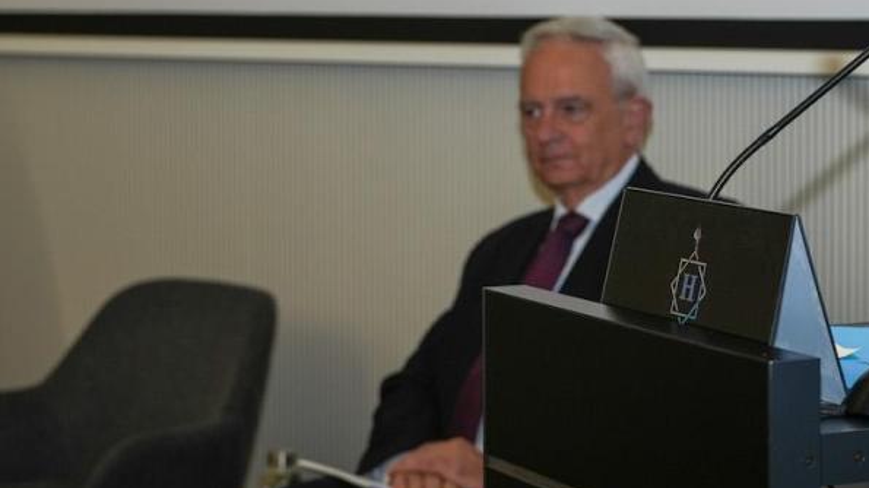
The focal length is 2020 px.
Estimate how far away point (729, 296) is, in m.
1.454
